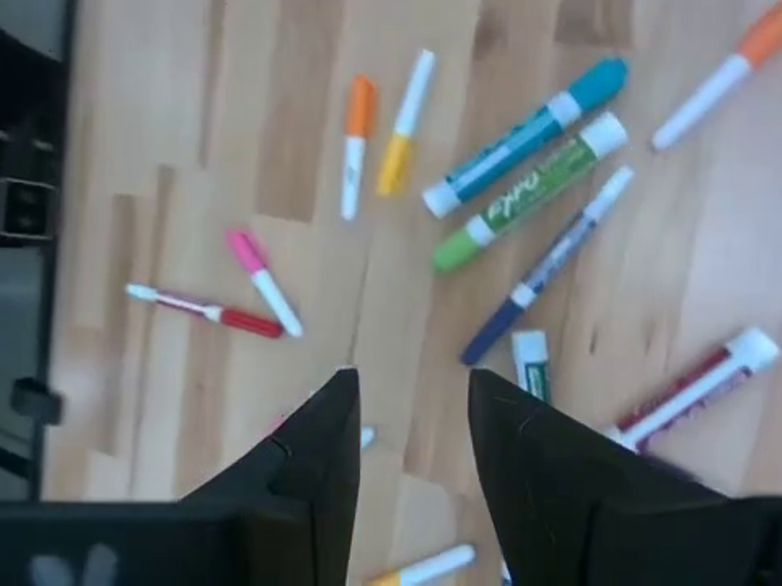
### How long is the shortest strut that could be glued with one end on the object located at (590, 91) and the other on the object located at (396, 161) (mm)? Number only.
21

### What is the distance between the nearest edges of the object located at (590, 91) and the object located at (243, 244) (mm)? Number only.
114

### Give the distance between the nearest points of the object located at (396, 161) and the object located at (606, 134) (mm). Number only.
44

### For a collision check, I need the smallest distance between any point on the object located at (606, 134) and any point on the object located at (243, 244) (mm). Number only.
101

